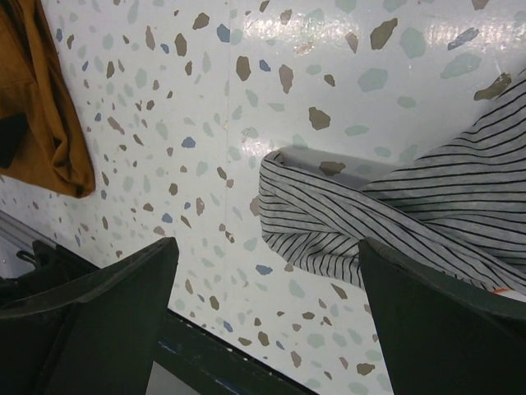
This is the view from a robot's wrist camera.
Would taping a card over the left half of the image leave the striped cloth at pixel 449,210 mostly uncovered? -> yes
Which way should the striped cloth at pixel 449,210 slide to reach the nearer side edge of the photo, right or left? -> right
